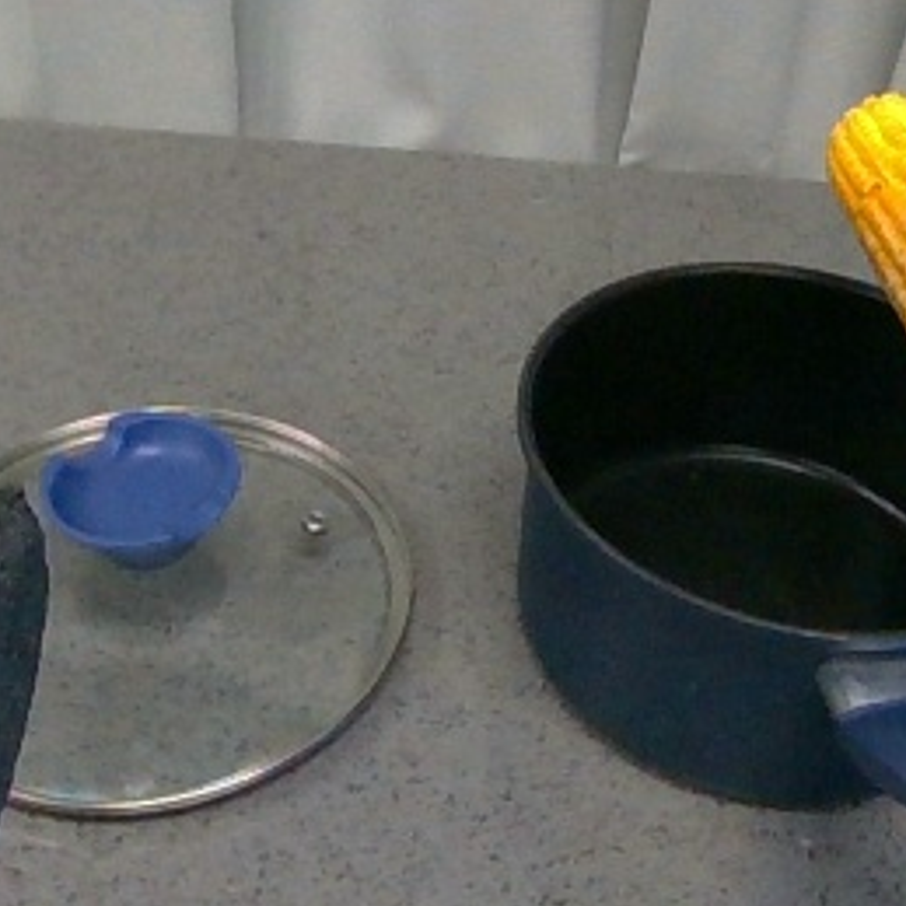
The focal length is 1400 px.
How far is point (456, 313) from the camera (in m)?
0.606
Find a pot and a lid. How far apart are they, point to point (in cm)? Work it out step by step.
Pot: at (781, 561), depth ≈ 48.5 cm
Lid: at (229, 575), depth ≈ 46.9 cm
Difference across the image ≈ 18.9 cm
Depth difference = 48.5 - 46.9 = 1.6 cm
Total distance = √(difference across the image² + depth difference²) = √(18.9² + 1.6²) = 19.0 cm
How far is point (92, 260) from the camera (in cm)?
62.4
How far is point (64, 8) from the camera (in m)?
0.691
